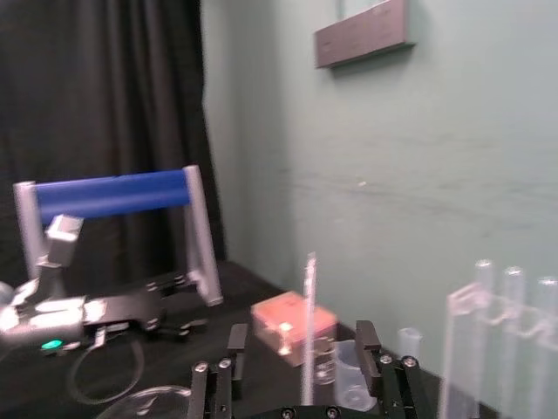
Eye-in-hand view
Query: How far would I have to move to get from the spot at pixel x=139, y=262 to the spot at pixel x=113, y=230 in a straight line in centimeters? Roughly is fine. Write numbers in words.
Result: fourteen centimetres
Query: What's the camera depth reading for the spot at pixel x=139, y=262 in centimeters? Roughly is fine. Write numbers in words.
Result: one hundred fifteen centimetres
Query: Which sits closer to the camera, the spot at pixel x=113, y=230 or the spot at pixel x=540, y=308, in this frame?
Result: the spot at pixel x=540, y=308
